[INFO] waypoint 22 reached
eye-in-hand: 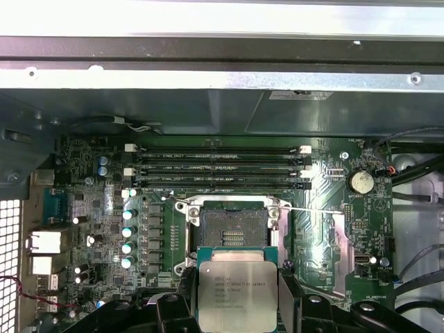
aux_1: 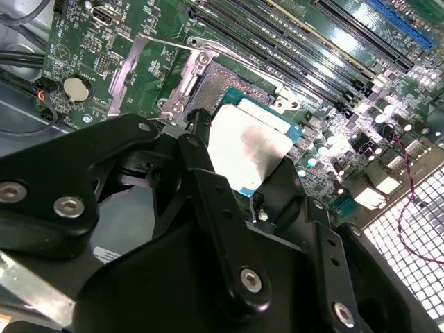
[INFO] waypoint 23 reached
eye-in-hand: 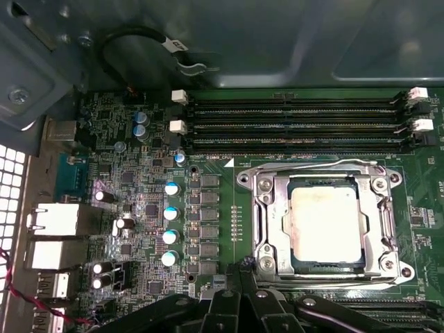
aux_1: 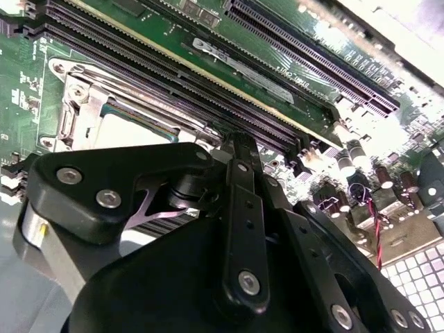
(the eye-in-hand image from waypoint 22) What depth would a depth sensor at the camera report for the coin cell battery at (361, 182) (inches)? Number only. 9.5
